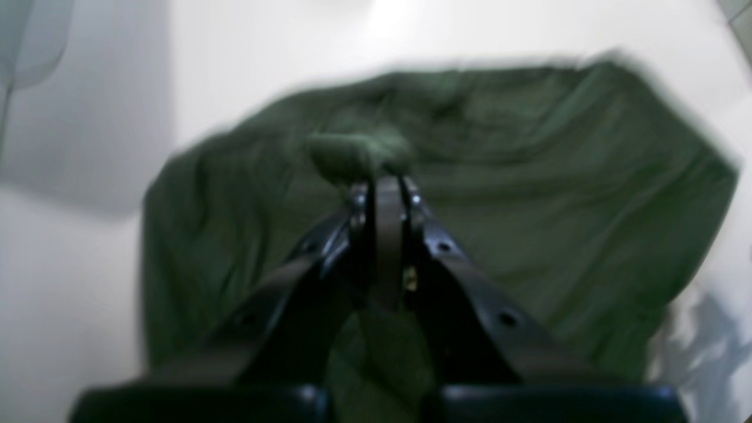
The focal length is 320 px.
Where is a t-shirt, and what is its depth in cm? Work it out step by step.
Location: (528, 205)
Edge pixels: (145, 204), (722, 221)
Apparent size = sqrt((722 - 145)**2 + (221 - 204)**2) = 577 px
Real size ~ 60.9 cm
Depth = focal length * real size / apparent size = 320 * 60.9 / 577 = 33.8 cm
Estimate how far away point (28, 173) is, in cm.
29.8
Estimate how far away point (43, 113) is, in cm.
31.1
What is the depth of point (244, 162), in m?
0.291
